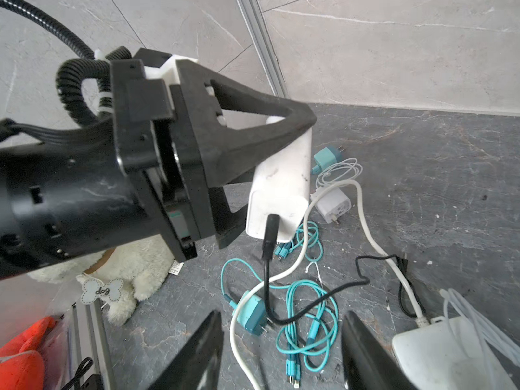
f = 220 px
The real-world width of the white plug at (333, 205) is close to 2.0 in.
The picture puts the white plug at (333, 205) at a depth of 14.2 in.
